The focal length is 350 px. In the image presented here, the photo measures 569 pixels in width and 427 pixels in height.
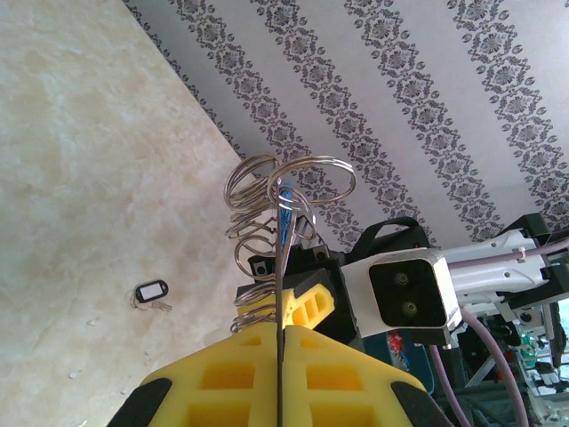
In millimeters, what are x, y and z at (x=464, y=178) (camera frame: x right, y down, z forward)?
(376, -77, 702)

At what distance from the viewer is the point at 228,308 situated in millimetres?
525

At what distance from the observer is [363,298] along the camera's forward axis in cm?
23.1

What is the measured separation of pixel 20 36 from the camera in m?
0.424

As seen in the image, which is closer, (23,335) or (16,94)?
(23,335)

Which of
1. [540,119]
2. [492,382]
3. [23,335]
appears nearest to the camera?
[23,335]

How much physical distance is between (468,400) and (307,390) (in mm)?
3866

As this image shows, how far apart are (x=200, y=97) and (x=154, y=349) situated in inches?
21.13

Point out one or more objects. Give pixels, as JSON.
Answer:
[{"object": "keyring", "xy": [286, 219]}]

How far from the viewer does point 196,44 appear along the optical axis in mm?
694

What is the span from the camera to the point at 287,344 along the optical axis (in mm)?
78

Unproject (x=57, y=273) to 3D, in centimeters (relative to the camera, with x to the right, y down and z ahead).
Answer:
(-22.5, 5.8, 35.2)

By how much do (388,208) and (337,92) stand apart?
27.8 cm

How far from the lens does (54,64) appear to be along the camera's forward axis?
17.63 inches

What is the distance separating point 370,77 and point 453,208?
0.329 meters

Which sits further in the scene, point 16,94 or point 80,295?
point 16,94

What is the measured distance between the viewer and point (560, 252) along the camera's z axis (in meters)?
0.377

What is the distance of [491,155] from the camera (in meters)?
0.667
